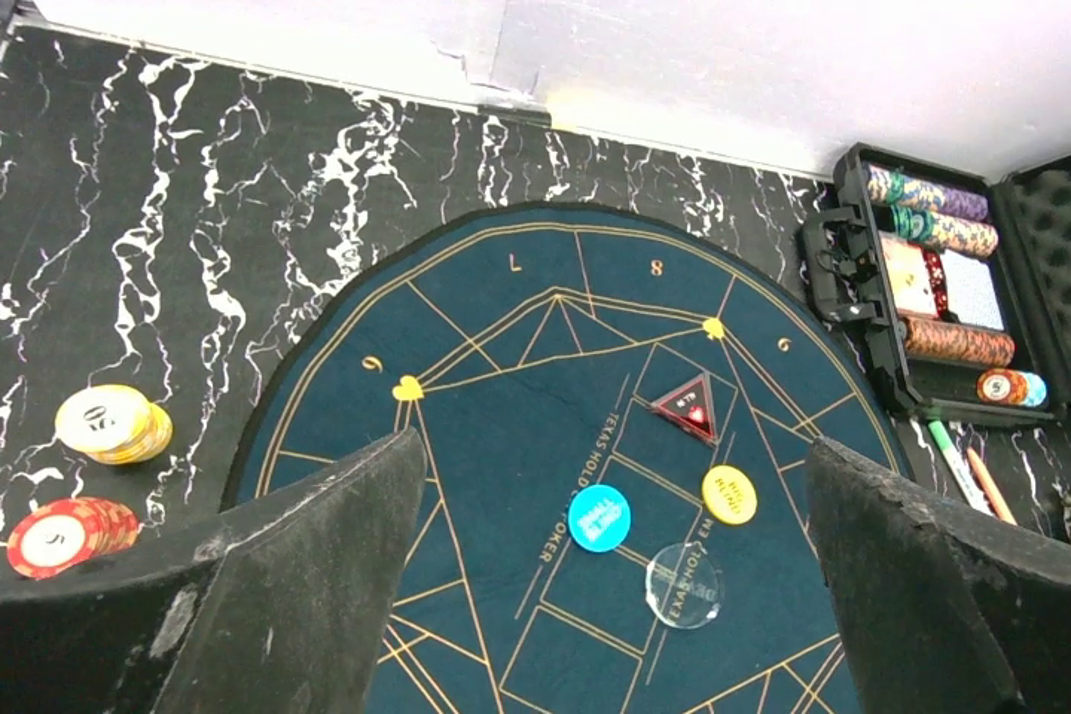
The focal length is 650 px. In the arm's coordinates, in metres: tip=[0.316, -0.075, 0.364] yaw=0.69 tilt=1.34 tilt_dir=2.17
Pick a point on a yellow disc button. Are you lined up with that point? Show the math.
Yellow disc button: pixel (729, 494)
Going straight down, the gripper lands at: (436, 589)
Offset right in the picture ≈ 0.229 m
Offset up in the picture ≈ 0.084 m
Picture right, in the arm's axes = (cos(yaw), sin(yaw)) = (cos(0.69), sin(0.69)) = (0.771, 0.637)
Picture up, in the arm's axes = (-sin(yaw), cos(yaw)) = (-0.637, 0.771)
Move = offset right · picture right + offset up · picture up = 0.229 · (0.771, 0.637) + 0.084 · (-0.637, 0.771) = (0.123, 0.211) m
Goal = tip + move = (0.316, -0.075) + (0.123, 0.211) = (0.439, 0.136) m
Distance to move = √(0.123² + 0.211²) = 0.244 m
Lined up (within 0.02 m)? 0.244 ≥ 0.02, so no
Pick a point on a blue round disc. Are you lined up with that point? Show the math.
Blue round disc: pixel (597, 509)
Going straight down, the gripper lands at: (436, 589)
Offset right in the picture ≈ 0.112 m
Offset up in the picture ≈ 0.062 m
Picture right, in the arm's axes = (cos(yaw), sin(yaw)) = (cos(0.69), sin(0.69)) = (0.771, 0.637)
Picture up, in the arm's axes = (-sin(yaw), cos(yaw)) = (-0.637, 0.771)
Move = offset right · picture right + offset up · picture up = 0.112 · (0.771, 0.637) + 0.062 · (-0.637, 0.771) = (0.047, 0.119) m
Goal = tip + move = (0.316, -0.075) + (0.047, 0.119) = (0.363, 0.044) m
Distance to move = √(0.047² + 0.119²) = 0.128 m
Lined up (within 0.02 m)? 0.128 ≥ 0.02, so no
